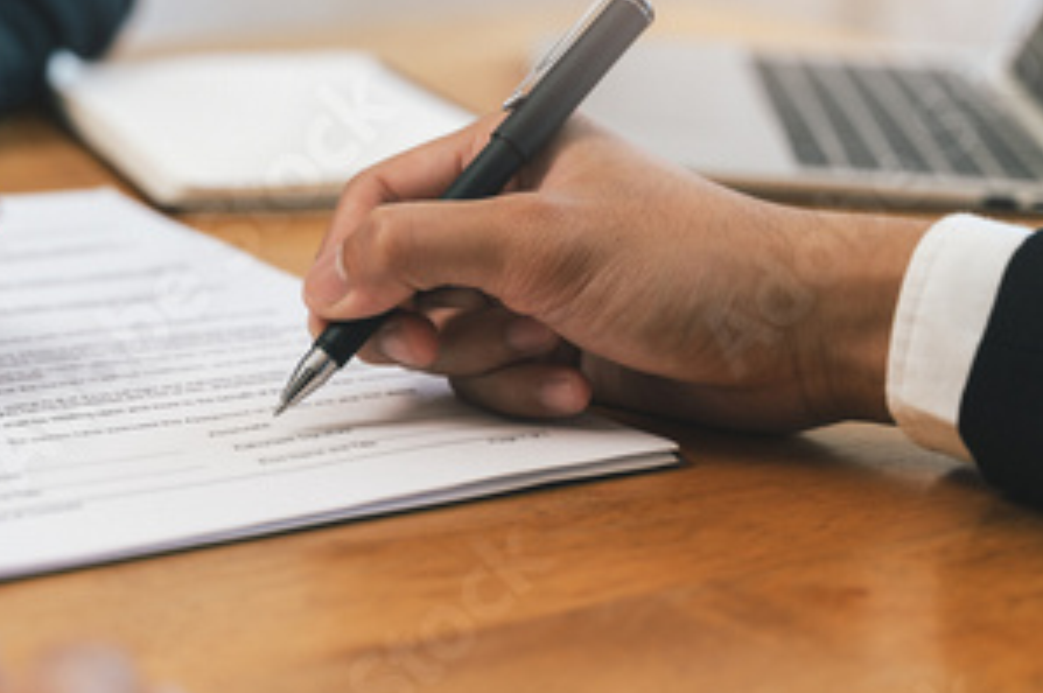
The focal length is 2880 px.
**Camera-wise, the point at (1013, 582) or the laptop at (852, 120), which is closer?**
the point at (1013, 582)

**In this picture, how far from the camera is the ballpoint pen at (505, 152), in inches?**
about 29 inches

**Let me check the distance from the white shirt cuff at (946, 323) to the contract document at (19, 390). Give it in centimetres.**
about 23 centimetres

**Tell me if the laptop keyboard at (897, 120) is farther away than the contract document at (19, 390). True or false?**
true

